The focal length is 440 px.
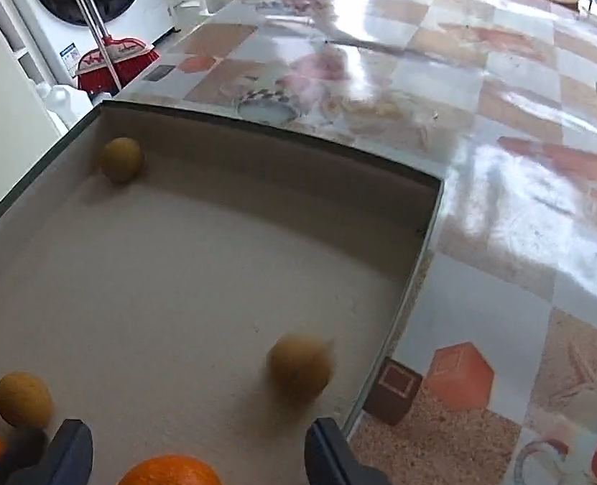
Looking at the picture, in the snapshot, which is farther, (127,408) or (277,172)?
(277,172)

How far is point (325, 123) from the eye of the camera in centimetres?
27.6

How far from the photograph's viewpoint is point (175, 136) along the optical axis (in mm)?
244

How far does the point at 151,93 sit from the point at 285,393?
0.254 metres

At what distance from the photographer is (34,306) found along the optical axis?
0.649 feet

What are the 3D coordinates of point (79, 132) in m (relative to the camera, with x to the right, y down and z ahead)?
(-0.129, -0.072, 0.242)

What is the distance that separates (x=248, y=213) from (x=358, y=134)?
91 millimetres

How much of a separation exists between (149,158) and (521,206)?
0.220 m

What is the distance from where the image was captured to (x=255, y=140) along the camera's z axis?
0.226m

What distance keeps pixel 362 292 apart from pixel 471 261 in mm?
61

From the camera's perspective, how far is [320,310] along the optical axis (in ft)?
0.629

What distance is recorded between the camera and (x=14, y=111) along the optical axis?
0.792 m

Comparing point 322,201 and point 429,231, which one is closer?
point 429,231

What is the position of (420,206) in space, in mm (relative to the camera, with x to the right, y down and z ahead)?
(58, -18, 203)

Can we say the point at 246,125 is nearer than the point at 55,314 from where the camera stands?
No

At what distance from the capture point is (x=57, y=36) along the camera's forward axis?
3.582ft

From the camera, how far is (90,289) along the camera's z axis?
0.665 feet

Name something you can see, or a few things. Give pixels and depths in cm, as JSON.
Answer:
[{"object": "shallow grey cardboard tray", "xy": [419, 215], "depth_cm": 20.5}, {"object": "checkered orange-and-white tabletop", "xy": [530, 273], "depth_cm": 20.3}, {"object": "blurred round tan fruit", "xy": [299, 366], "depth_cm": 15.7}]
